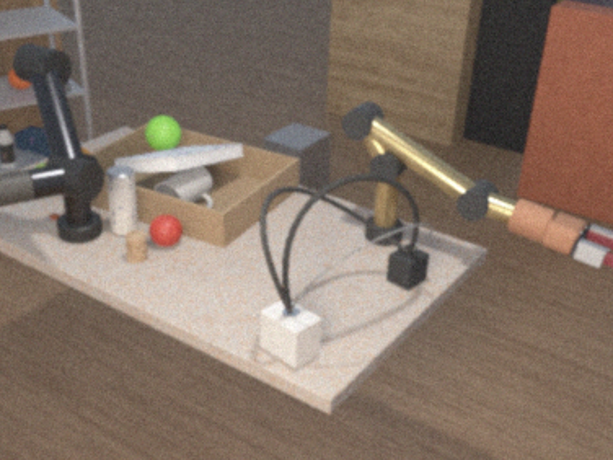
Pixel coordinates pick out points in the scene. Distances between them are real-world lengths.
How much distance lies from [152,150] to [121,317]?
2.435 ft

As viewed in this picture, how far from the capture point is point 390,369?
2.358 m

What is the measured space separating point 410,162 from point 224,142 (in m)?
0.509

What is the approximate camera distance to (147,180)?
72.77 inches

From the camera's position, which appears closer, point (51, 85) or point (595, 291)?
point (51, 85)

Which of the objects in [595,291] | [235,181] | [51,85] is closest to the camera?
[51,85]

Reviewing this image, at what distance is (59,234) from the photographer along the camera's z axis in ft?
5.258

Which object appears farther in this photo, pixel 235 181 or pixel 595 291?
pixel 595 291

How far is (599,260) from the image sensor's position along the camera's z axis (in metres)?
1.386

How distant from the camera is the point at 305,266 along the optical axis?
5.114ft

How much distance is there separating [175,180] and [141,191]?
79mm

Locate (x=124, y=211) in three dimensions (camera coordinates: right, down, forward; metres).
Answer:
(-0.354, -0.037, 1.602)

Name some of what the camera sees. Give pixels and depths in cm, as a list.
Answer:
- can (123, 199): 159.0 cm
- book (181, 160): 165.2 cm

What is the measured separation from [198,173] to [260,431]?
2.461ft

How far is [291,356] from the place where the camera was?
4.224 ft

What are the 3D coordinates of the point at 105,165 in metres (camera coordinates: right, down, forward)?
(-0.449, -0.143, 1.835)

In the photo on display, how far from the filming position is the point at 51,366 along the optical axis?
2.310m

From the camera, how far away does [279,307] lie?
1312 millimetres
